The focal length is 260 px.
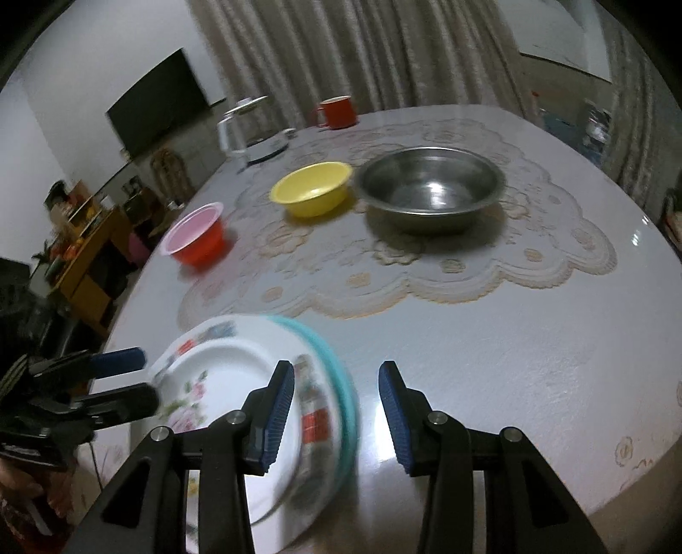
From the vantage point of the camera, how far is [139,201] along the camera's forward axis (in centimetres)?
192.9

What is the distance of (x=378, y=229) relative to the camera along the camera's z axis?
0.975 feet

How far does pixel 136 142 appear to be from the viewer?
1.54m

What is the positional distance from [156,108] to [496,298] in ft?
8.23

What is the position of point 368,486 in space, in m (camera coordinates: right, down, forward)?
(0.022, 0.126, 0.141)

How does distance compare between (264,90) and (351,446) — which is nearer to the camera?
(351,446)

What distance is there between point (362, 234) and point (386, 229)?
29mm

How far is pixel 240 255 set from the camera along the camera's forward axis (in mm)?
344

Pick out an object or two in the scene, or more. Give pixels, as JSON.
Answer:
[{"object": "wooden shelf", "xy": [89, 242]}]

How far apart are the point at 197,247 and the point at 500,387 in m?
0.38

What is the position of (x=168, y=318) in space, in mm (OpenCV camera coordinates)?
(-229, 29, 308)

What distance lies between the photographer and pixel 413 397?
0.296 feet

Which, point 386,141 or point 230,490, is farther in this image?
point 386,141

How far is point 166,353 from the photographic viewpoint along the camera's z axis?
213mm

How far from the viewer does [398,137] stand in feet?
1.58

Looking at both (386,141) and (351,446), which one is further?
(386,141)

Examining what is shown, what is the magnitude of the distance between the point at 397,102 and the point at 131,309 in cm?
191.0

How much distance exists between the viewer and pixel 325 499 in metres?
0.11
